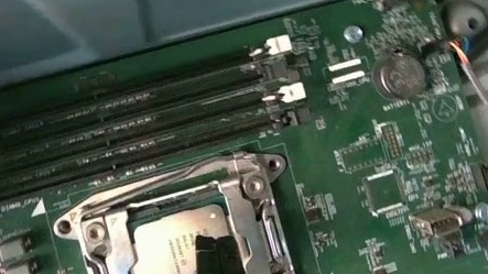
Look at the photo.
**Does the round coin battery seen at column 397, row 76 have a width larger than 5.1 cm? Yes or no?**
No

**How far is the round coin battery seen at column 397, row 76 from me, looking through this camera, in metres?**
I'd say 0.194 m.

